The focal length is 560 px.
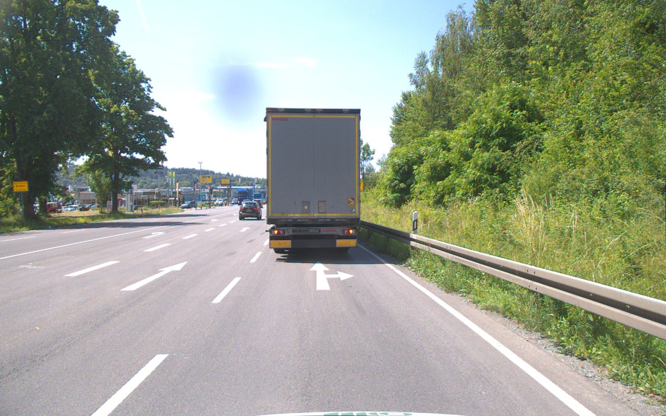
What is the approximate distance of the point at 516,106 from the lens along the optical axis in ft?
75.3

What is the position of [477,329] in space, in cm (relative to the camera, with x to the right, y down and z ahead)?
(171, 146, 687)

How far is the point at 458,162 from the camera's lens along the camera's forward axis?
89.0ft

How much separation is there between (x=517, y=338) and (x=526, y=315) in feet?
2.59

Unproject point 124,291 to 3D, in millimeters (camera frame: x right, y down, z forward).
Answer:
(-3821, 1468, 9983)

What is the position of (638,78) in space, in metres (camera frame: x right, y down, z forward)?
(8.20, -3.28, 15.33)

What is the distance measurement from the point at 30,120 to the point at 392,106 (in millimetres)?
40486

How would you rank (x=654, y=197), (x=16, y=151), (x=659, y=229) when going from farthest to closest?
(x=16, y=151), (x=654, y=197), (x=659, y=229)

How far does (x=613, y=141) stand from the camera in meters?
16.3

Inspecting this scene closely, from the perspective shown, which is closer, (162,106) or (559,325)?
(559,325)

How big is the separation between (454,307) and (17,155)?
3704cm

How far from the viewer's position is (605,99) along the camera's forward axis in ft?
59.3

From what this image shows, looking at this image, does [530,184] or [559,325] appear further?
[530,184]

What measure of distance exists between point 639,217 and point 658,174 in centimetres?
147

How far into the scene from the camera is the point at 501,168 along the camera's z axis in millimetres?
21533

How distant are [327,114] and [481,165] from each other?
986 centimetres

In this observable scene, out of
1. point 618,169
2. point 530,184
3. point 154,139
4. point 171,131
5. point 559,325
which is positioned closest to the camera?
point 559,325

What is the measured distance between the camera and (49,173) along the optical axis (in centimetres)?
4049

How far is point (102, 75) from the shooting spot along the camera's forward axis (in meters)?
41.1

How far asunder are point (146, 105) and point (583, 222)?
55.2m

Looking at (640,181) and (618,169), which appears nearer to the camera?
(640,181)

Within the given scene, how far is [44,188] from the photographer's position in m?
40.9

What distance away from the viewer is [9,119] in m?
39.9
